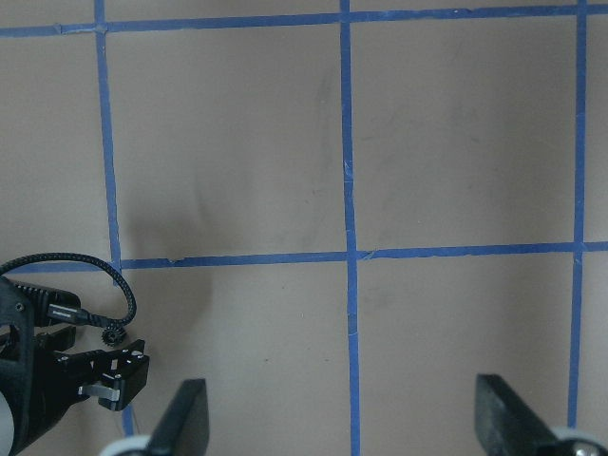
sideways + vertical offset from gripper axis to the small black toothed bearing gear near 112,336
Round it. 22 centimetres to the left and 9 centimetres down
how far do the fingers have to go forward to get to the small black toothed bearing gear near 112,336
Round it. 30 centimetres
